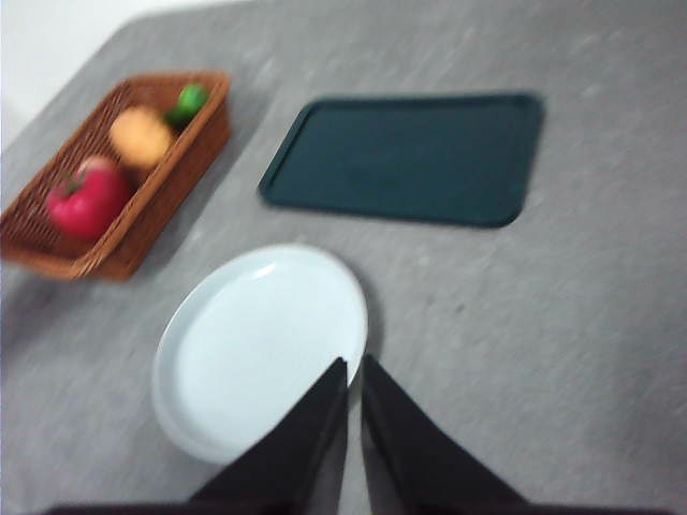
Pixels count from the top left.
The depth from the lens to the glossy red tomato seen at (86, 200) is 49.3 cm.
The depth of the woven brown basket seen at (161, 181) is 48.6 cm.
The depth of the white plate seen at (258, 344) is 40.2 cm.
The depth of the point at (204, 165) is 55.9 cm.
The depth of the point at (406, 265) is 40.4 cm.
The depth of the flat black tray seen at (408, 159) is 46.7 cm.
